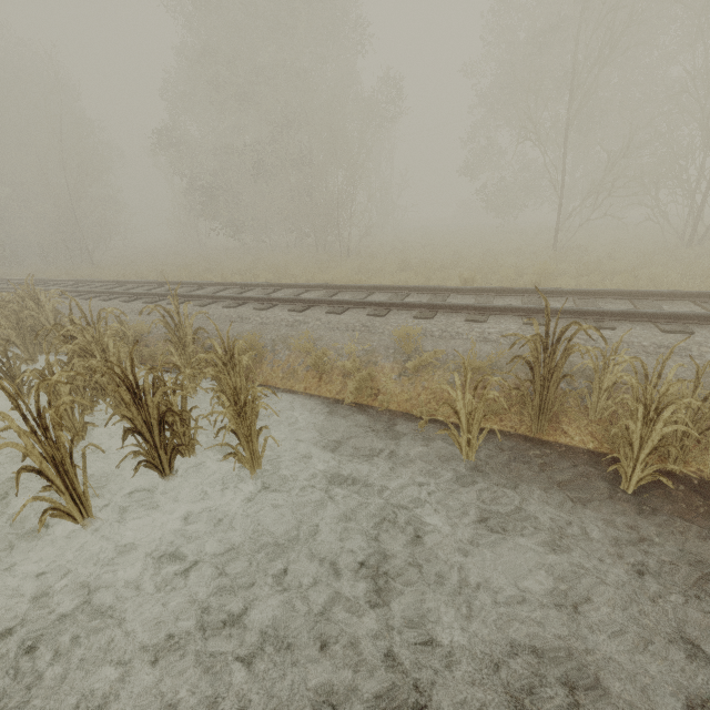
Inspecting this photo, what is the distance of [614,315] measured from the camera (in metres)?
6.11

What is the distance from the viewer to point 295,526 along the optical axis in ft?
12.0

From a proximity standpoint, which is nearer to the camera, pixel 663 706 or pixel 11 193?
pixel 663 706

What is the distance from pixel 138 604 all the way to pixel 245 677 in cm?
123

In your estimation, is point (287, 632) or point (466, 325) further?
point (466, 325)

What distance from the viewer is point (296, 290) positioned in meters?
10.2

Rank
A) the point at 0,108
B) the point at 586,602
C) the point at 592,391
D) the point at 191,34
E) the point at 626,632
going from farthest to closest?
1. the point at 0,108
2. the point at 191,34
3. the point at 592,391
4. the point at 586,602
5. the point at 626,632

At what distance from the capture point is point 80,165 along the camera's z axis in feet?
68.4

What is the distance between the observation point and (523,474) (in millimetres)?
4008

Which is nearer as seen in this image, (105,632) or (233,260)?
(105,632)

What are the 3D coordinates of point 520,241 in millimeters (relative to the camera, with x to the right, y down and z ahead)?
(9650, -6616, 20656)

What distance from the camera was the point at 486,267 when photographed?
1261 centimetres

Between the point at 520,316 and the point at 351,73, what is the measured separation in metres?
22.3

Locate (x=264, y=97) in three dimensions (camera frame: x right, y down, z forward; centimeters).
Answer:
(-522, -1489, 2050)

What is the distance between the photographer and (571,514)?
352 cm

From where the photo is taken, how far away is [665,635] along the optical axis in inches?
99.9

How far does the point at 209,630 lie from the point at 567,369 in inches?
201

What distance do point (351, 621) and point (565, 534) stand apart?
2.11 meters

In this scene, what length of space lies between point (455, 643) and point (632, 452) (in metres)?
2.42

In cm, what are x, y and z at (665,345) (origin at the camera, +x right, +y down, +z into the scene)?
(460, -14, 527)

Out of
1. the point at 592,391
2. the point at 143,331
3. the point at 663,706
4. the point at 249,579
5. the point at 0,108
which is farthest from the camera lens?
the point at 0,108

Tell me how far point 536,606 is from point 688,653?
36.6 inches

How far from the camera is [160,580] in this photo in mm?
3248
